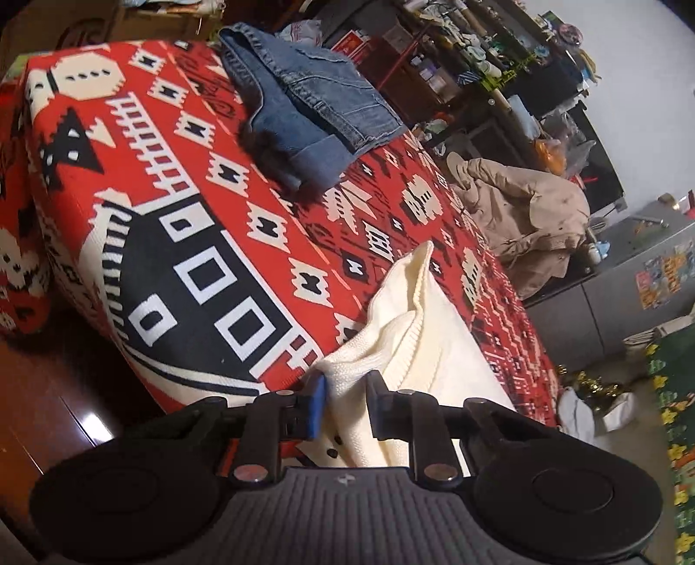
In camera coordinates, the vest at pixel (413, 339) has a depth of 23.1 cm.
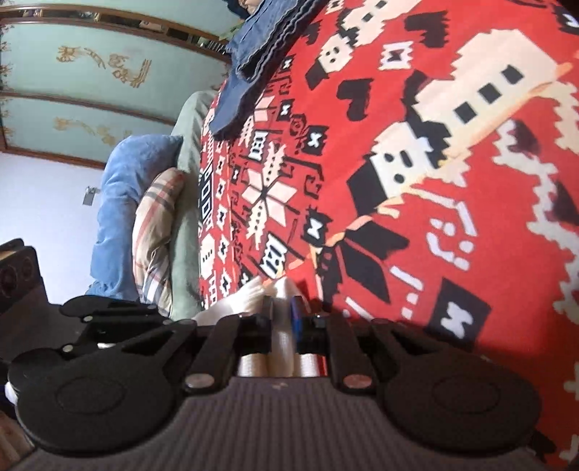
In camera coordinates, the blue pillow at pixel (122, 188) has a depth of 76.2 cm.
